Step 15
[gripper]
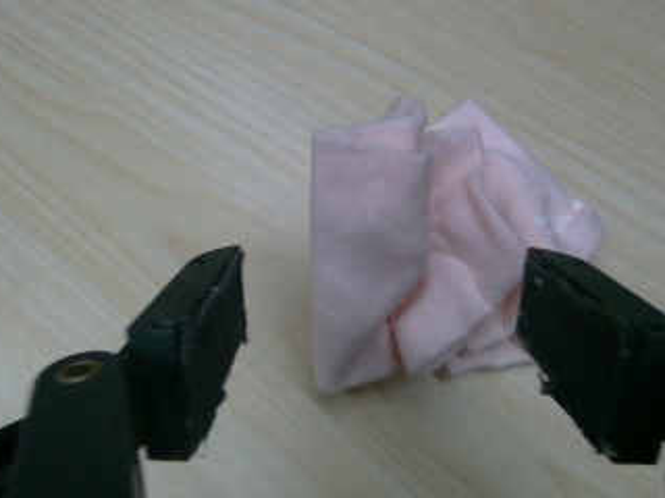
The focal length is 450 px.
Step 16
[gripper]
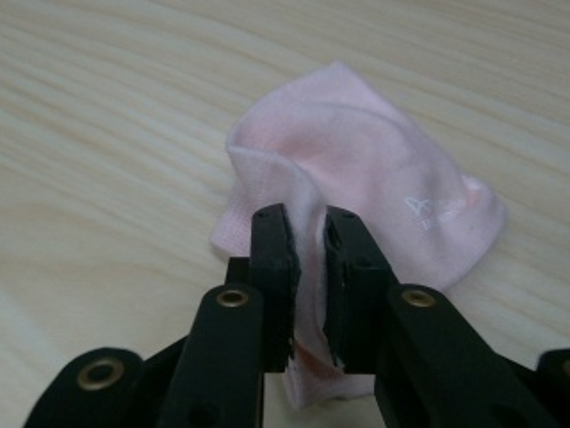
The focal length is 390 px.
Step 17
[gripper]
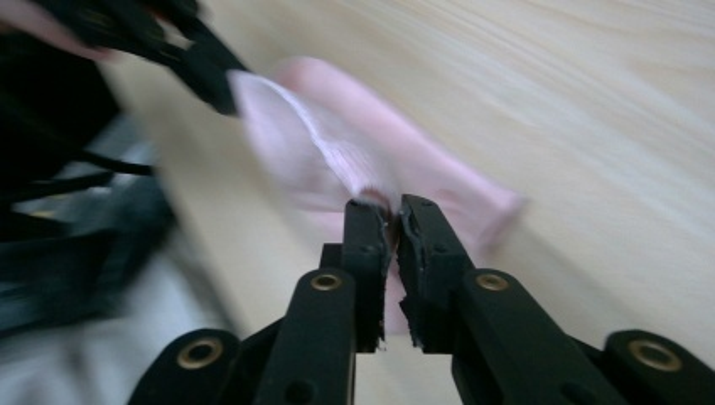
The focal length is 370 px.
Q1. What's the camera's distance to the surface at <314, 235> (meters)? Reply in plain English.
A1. 0.232 meters from the camera.

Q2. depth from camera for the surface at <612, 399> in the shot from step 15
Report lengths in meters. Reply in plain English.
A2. Around 0.069 meters.

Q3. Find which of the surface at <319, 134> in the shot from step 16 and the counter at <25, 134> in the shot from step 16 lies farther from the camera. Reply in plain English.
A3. That would be the counter at <25, 134> in the shot from step 16.

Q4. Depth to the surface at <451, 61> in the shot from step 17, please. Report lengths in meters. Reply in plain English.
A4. It's roughly 0.235 meters from the lens.

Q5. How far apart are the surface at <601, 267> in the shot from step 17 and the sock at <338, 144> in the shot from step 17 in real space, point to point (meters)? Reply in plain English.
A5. ~0.136 meters

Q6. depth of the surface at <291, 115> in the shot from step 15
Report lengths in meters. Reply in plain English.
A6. Around 0.199 meters.

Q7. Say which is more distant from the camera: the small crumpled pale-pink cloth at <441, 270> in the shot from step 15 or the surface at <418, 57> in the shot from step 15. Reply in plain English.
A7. The surface at <418, 57> in the shot from step 15, I'd say.

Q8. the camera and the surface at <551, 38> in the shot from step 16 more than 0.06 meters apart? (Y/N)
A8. Y

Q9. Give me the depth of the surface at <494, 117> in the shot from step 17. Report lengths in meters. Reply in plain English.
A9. Depth: 0.210 meters.

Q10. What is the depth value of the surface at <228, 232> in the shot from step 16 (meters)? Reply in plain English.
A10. I'd say 0.106 meters.

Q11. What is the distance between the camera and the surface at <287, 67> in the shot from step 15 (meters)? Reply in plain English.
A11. I'd estimate 0.208 meters.

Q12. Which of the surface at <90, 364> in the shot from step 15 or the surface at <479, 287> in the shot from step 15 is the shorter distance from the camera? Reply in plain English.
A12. I'd say the surface at <90, 364> in the shot from step 15.

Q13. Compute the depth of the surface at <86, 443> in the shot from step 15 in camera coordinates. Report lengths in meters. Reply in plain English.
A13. The depth is 0.052 meters.

